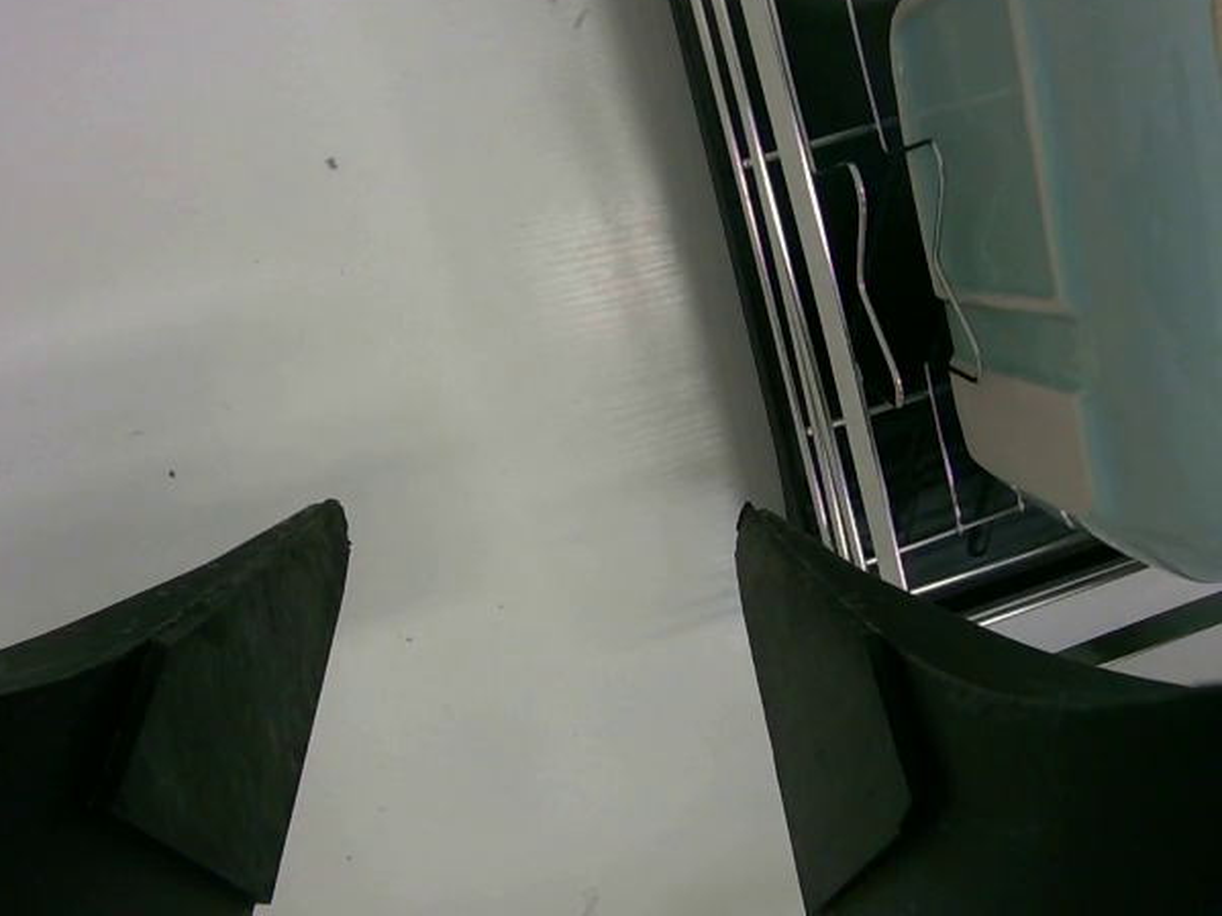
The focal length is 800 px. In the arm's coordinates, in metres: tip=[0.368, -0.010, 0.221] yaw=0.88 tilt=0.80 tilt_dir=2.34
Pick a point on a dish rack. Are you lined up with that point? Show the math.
Dish rack: pixel (802, 200)
Going straight down, the gripper lands at: (506, 431)
Error right in the image: about 0.083 m
Error up in the image: about 0.077 m
Image right, in the arm's axes = (cos(yaw), sin(yaw)) = (cos(0.88), sin(0.88)) = (0.637, 0.771)
Image up, in the arm's axes = (-sin(yaw), cos(yaw)) = (-0.771, 0.637)
Move = error right * image right + error up * image up = 0.083 * (0.637, 0.771) + 0.077 * (-0.771, 0.637) = (-0.006, 0.113) m
Goal = tip + move = (0.368, -0.010) + (-0.006, 0.113) = (0.362, 0.103) m
Distance to move = sqrt((-0.006)^2 + 0.113^2) = 0.113 m
Lined up (within 0.02 m)? 0.113 >= 0.02, so no
